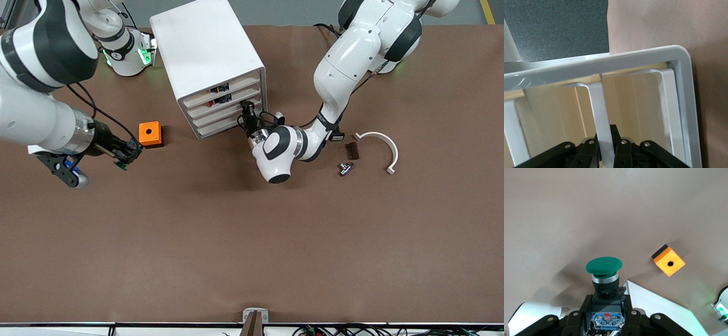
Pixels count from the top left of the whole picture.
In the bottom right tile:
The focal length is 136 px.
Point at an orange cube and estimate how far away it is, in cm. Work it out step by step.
Pixel: (668, 260)
Opposite edges: (658, 250), (677, 270)
Size in pixels = √((677 - 658)² + (270 - 250)²) = 28 px
Actual size ≈ 9.7 cm
Depth = focal length · actual size / size in pixels = 136 · 9.7 / 28 = 47.1 cm
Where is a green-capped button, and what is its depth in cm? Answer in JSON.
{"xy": [604, 269], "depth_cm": 13.3}
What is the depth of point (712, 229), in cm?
48.3
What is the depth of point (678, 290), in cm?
58.8
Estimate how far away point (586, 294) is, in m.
0.595
